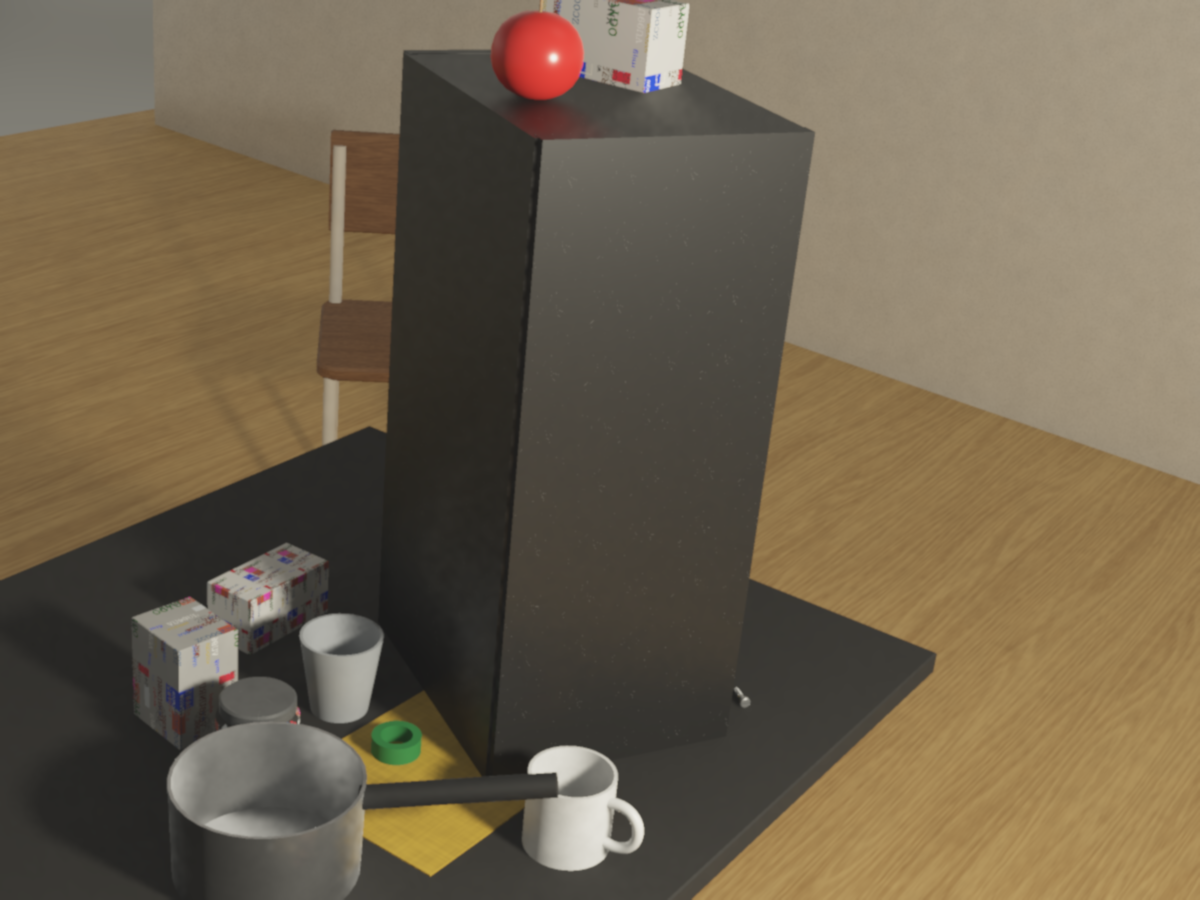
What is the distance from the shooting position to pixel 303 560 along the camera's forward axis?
73.74 inches

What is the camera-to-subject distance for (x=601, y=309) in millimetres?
1465

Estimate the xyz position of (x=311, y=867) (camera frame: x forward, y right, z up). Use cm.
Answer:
(141.8, -24.3, -35.1)

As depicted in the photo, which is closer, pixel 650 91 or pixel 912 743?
pixel 650 91

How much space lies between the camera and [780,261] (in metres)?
1.528

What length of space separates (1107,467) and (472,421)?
331.1cm

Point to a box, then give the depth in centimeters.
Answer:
(628,40), 155.7 centimeters

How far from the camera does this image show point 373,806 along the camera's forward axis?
146.0cm

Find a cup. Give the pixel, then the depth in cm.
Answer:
[340, 665], 167.0 cm

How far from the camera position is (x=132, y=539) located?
79.41 inches

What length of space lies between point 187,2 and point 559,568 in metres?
5.455

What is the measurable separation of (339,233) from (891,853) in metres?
1.801

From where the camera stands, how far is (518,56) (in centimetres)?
145.6

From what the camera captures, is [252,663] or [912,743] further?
[912,743]

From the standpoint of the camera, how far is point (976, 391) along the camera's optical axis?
4822 millimetres

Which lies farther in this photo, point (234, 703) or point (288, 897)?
point (234, 703)

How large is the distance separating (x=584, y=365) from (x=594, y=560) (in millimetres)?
202

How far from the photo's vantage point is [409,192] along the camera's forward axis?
1.655m

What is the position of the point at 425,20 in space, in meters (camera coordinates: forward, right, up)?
(5.735, -0.593, 1.461)
